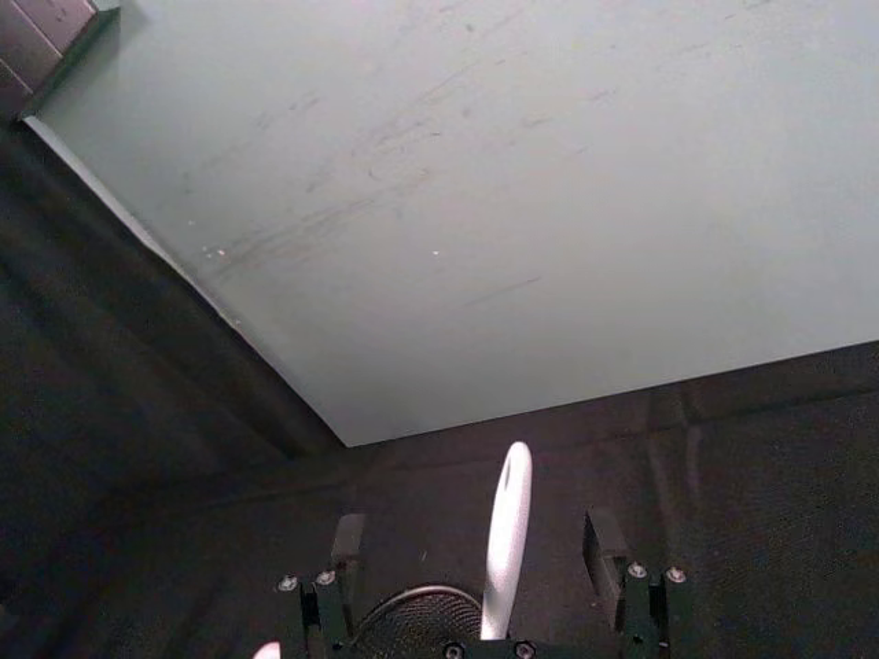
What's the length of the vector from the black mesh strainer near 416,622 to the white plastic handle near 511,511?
11.9 cm.
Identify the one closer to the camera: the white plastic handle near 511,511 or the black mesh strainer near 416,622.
The white plastic handle.
